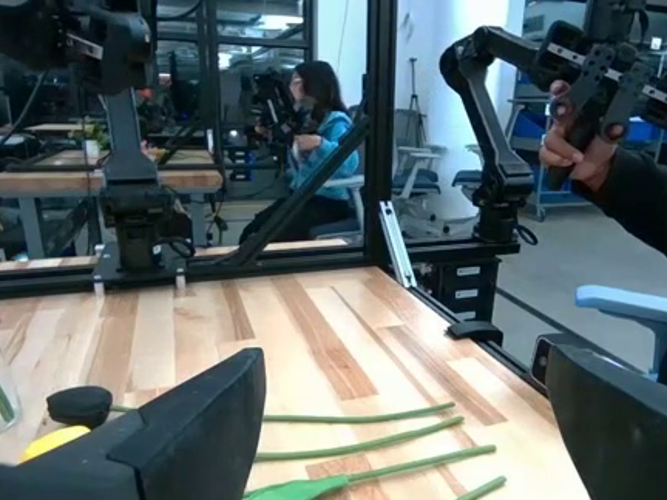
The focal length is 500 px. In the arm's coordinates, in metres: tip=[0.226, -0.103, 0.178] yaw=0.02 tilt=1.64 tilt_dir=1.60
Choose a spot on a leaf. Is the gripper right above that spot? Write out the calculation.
Leaf: pixel (275, 499)
Spot straight below the gripper: below the image
Error right in the image: about -0.068 m
Error up in the image: about 0.188 m
Image right, in the arm's axes = (cos(yaw), sin(yaw)) = (cos(0.02), sin(0.02)) = (1.000, 0.020)
Image up, in the arm's axes = (-sin(yaw), cos(yaw)) = (-0.020, 1.000)
Move = error right * image right + error up * image up = -0.068 * (1.000, 0.020) + 0.188 * (-0.020, 1.000) = (-0.072, 0.187) m
Goal = tip + move = (0.226, -0.103) + (-0.072, 0.187) = (0.154, 0.084) m
Distance to move = sqrt((-0.072)^2 + 0.187^2) = 0.200 m
Lined up (within 0.02 m)? 0.200 >= 0.02, so no
